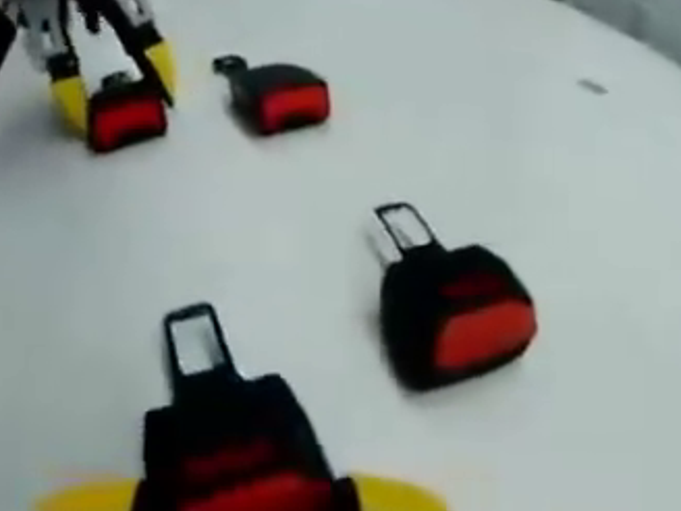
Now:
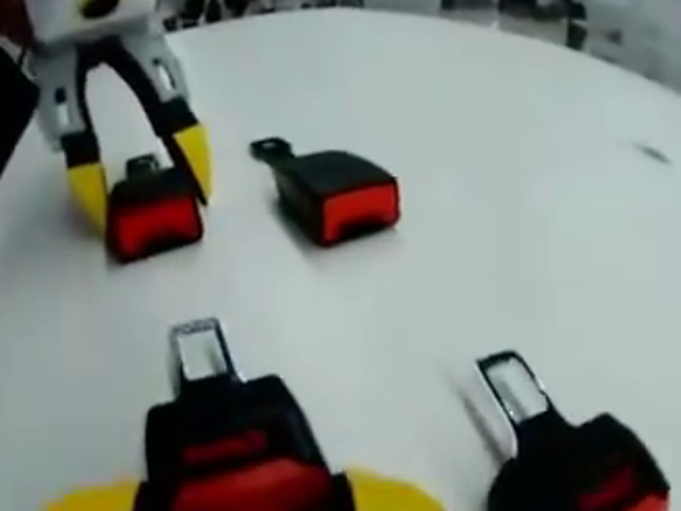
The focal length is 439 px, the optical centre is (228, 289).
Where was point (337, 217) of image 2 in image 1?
[275, 110]
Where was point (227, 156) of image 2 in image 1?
[190, 69]
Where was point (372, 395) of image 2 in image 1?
[296, 238]
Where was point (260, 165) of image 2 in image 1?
[220, 77]
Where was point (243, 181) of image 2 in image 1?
[205, 90]
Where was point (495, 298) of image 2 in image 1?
[409, 177]
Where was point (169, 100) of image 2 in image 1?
[139, 25]
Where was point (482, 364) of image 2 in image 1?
[380, 210]
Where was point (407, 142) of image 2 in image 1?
[354, 60]
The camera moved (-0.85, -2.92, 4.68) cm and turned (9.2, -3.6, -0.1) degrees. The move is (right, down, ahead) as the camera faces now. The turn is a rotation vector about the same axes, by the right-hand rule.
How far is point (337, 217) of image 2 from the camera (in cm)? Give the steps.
In image 1: (275, 110)
Lens distortion: too large to triangulate
Depth ≈ 20.5 cm
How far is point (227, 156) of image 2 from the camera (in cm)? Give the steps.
In image 1: (190, 69)
Lens distortion: too large to triangulate
Depth ≈ 33.2 cm
